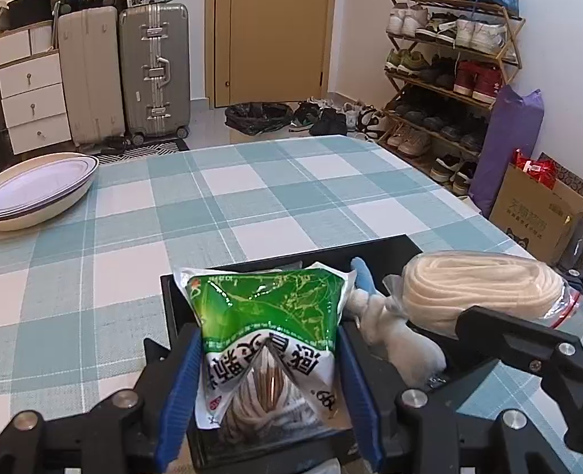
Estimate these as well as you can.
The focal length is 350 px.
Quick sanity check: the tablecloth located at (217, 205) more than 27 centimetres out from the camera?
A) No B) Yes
B
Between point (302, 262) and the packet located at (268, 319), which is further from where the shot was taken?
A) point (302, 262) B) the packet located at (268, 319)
A
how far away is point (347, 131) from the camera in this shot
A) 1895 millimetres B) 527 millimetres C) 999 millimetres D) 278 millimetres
A
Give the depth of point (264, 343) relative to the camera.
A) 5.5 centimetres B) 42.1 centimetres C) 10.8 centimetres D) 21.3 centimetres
C
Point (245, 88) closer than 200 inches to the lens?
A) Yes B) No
A
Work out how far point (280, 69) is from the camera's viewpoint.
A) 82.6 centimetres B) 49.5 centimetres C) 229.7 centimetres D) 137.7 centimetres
C
